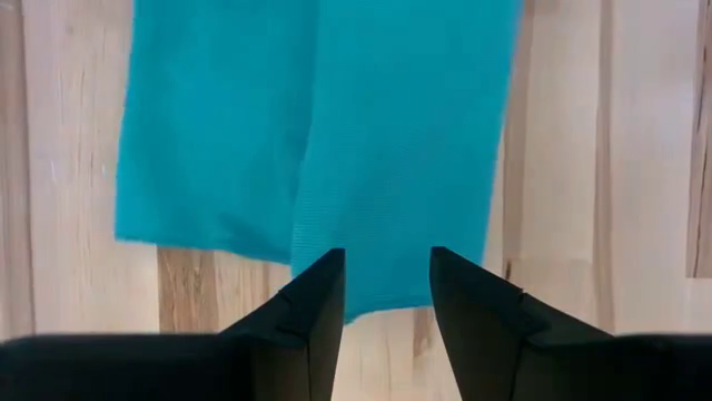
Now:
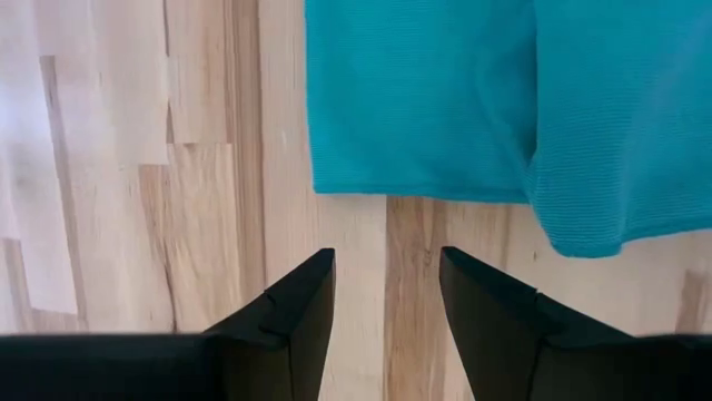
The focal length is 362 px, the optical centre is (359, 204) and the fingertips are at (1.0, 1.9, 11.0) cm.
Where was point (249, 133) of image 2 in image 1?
[15, 166]
